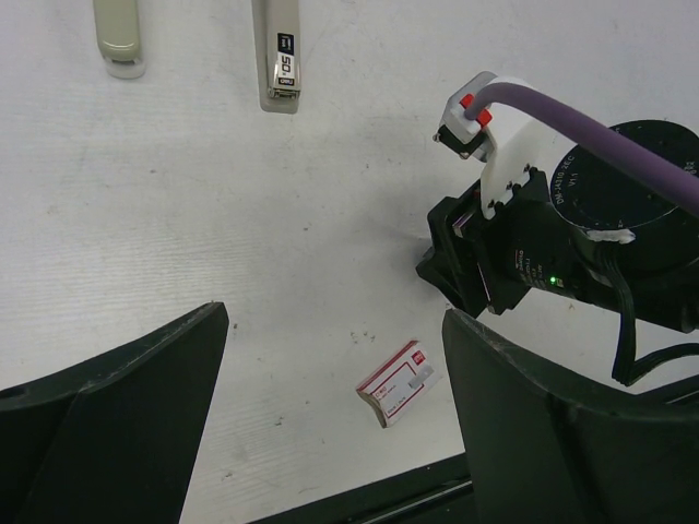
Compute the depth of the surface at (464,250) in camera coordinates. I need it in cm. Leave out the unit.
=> 28.7
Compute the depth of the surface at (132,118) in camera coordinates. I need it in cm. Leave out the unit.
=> 32.5
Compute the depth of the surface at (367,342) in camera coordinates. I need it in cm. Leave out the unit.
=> 36.3
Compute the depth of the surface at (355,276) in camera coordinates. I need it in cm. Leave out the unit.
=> 36.9
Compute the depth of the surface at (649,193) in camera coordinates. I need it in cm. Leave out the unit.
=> 16.7
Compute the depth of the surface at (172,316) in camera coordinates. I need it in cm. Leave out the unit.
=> 31.3
